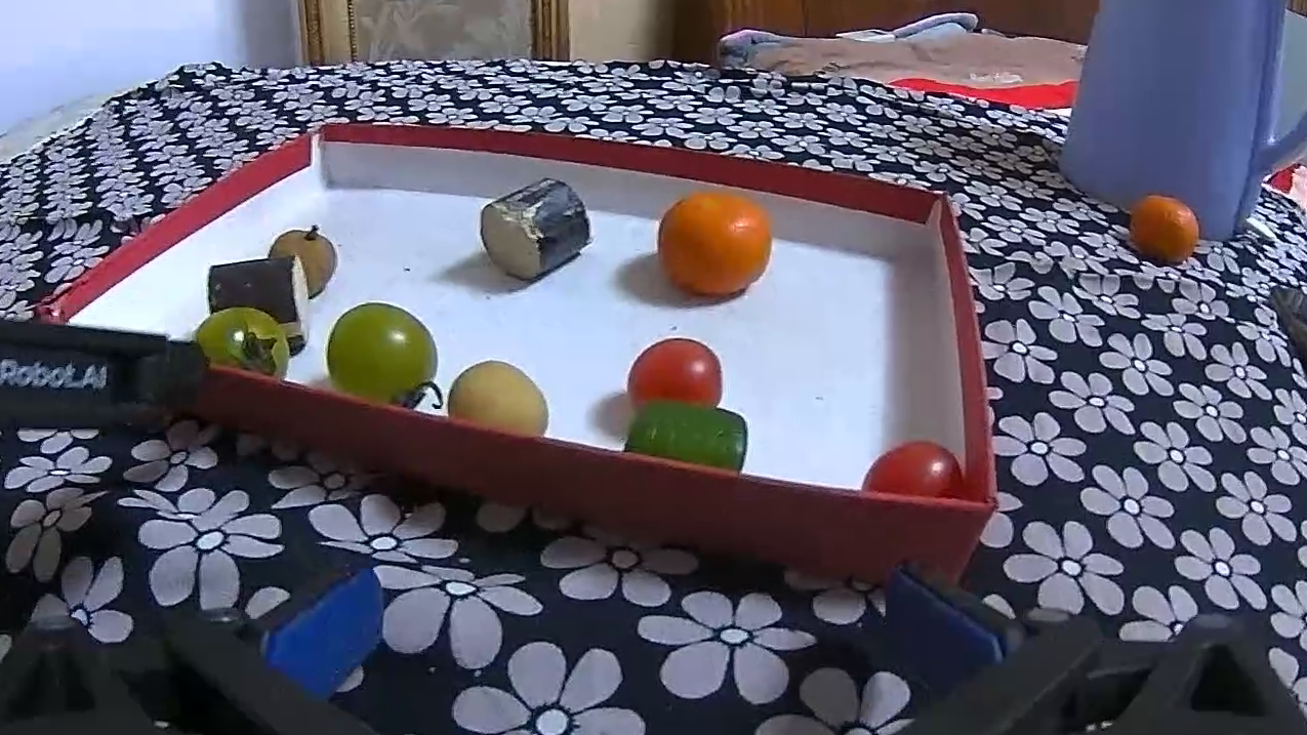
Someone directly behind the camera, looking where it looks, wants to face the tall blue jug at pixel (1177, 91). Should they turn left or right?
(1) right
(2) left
1
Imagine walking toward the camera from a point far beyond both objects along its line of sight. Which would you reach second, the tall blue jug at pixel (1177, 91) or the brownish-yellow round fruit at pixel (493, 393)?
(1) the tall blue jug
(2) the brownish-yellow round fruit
2
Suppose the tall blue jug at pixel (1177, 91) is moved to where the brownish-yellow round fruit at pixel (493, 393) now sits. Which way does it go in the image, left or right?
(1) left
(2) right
1
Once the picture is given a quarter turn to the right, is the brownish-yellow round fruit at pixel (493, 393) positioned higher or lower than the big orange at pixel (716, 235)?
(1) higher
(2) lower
1
